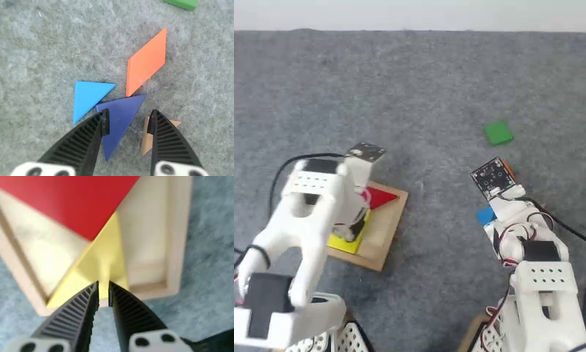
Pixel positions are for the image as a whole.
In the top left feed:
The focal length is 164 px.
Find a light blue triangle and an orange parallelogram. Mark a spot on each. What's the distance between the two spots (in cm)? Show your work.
Light blue triangle: pixel (86, 97), depth ≈ 13.6 cm
Orange parallelogram: pixel (146, 62), depth ≈ 15.3 cm
Gap across the image ≈ 6.1 cm
Depth gap = 15.3 − 13.6 = 1.7 cm
Straight-line distance = √(gap across the image² + depth gap²) = √(6.1² + 1.7²) = 6.3 cm
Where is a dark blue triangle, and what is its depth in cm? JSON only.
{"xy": [119, 119], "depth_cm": 14.3}
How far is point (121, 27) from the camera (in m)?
0.15
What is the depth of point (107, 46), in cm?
15.0
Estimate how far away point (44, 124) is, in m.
0.13
